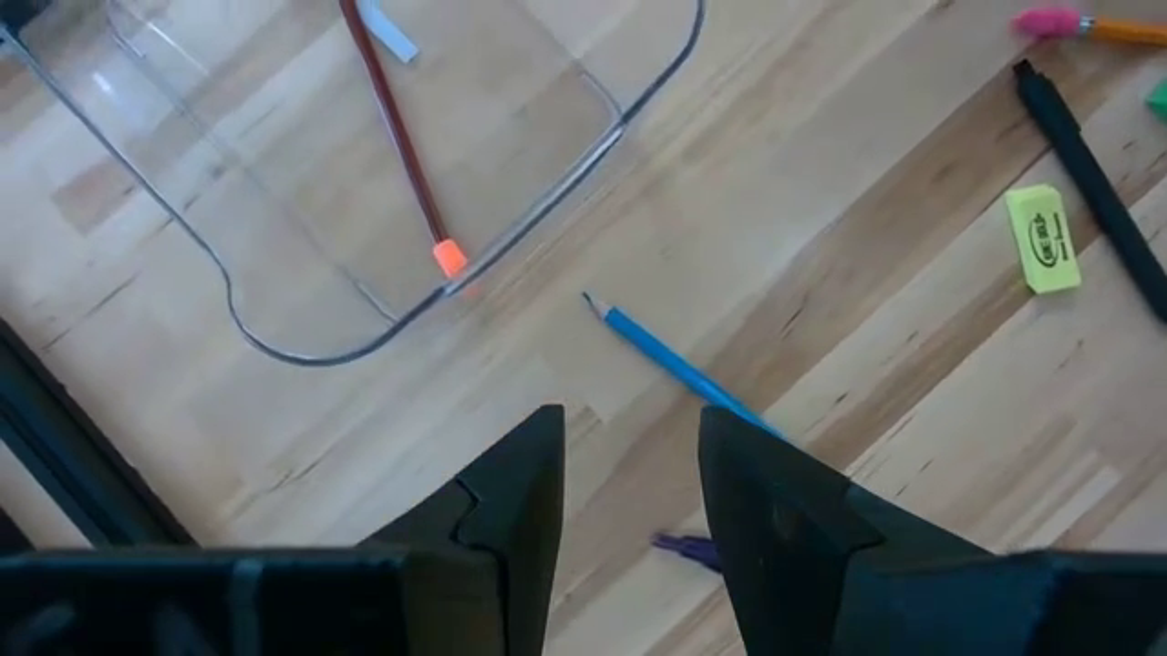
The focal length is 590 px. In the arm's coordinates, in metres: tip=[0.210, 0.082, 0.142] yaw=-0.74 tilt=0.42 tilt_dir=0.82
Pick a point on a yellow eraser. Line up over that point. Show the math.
Yellow eraser: at (1034, 201)
Where the gripper would land: (609, 398)
Error right in the image ≈ 0.197 m
Error up in the image ≈ 0.091 m
Image right, in the arm's axes = (cos(yaw), sin(yaw)) = (cos(-0.74), sin(-0.74)) = (0.738, -0.674)
Image up, in the arm's axes = (-sin(yaw), cos(yaw)) = (0.674, 0.738)
Move = error right × image right + error up × image up = 0.197 × (0.738, -0.674) + 0.091 × (0.674, 0.738) = (0.207, -0.066) m
Goal = tip + move = (0.210, 0.082) + (0.207, -0.066) = (0.417, 0.016) m
Distance to move = √(0.207² + (-0.066)²) = 0.217 m
Lined up before moving (within 0.02 m)? 0.217 ≥ 0.02, so no
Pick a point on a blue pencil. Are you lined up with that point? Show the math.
Blue pencil: at (699, 383)
Where the gripper would land: (609, 398)
Error right in the image ≈ 0.039 m
Error up in the image ≈ 0.007 m
Image right, in the arm's axes = (cos(yaw), sin(yaw)) = (cos(-0.74), sin(-0.74)) = (0.738, -0.674)
Image up, in the arm's axes = (-sin(yaw), cos(yaw)) = (0.674, 0.738)
Move = error right × image right + error up × image up = 0.039 × (0.738, -0.674) + 0.007 × (0.674, 0.738) = (0.034, -0.021) m
Goal = tip + move = (0.210, 0.082) + (0.034, -0.021) = (0.244, 0.061) m
Distance to move = √(0.034² + (-0.021)²) = 0.040 m
Lined up (within 0.02 m)? 0.040 ≥ 0.02, so no
